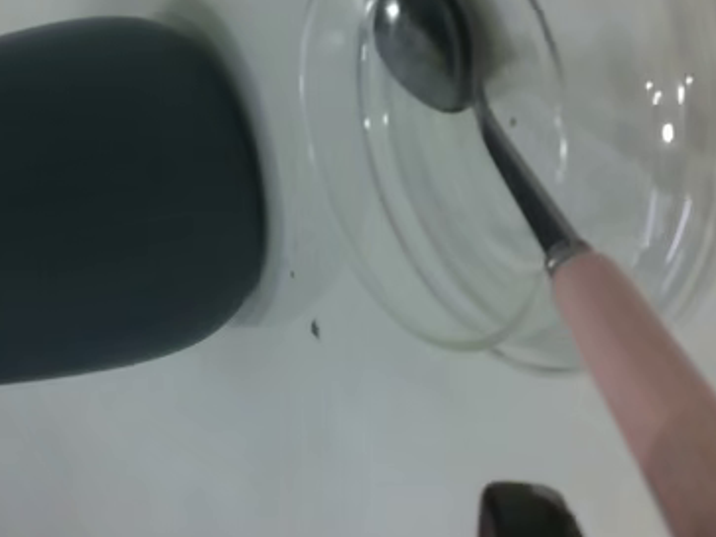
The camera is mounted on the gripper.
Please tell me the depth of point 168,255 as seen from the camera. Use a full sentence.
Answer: Point 168,255 has a depth from the camera of 283 mm.
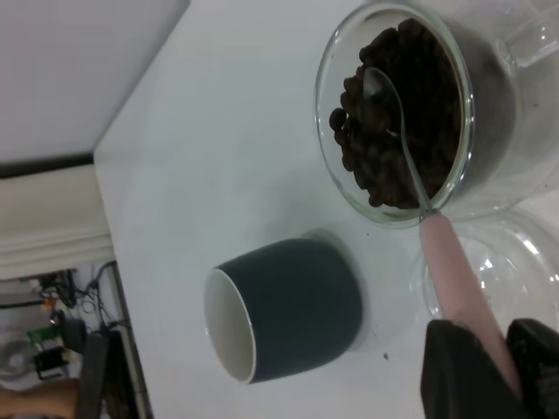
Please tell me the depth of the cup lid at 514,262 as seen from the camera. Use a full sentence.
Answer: The cup lid at 514,262 has a depth from the camera of 257 mm.
